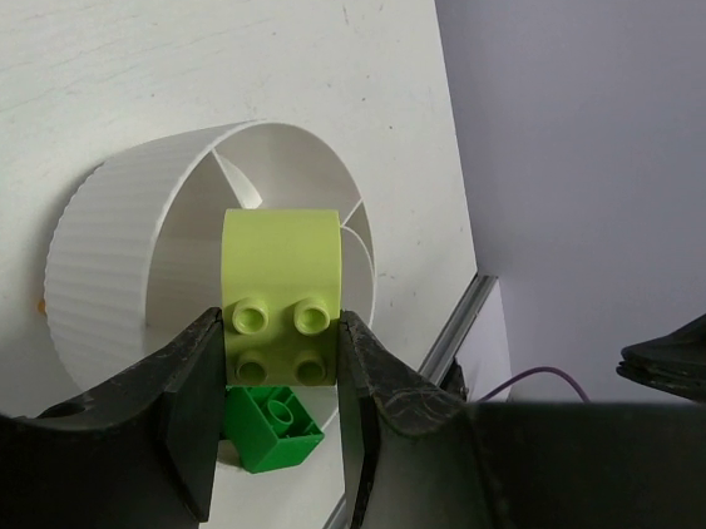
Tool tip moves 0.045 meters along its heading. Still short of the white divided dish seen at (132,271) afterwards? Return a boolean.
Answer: false
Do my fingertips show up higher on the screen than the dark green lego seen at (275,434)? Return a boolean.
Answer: true
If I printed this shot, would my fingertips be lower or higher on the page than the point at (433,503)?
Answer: higher
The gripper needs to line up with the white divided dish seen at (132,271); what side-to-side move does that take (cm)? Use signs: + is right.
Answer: -5.0
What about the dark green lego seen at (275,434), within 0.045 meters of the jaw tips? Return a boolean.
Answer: false
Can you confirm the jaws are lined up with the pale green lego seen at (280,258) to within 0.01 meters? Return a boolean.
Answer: false
